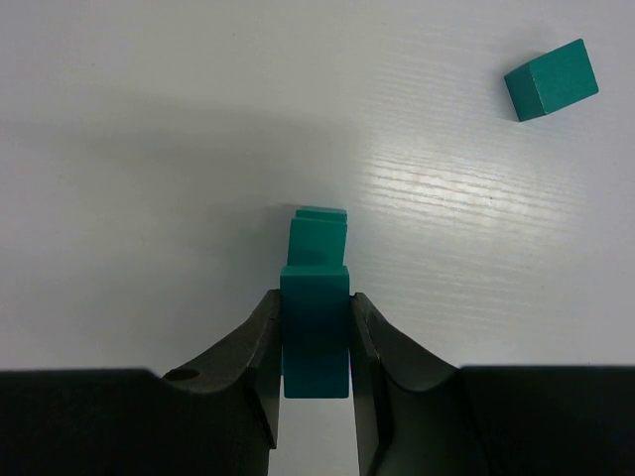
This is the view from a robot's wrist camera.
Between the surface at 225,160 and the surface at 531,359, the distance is 0.200 m.
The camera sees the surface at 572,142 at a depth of 0.197 m.
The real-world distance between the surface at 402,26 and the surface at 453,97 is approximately 0.043 m.
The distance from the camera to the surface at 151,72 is 0.200 m.
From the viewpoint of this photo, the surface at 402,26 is 0.192 m away.
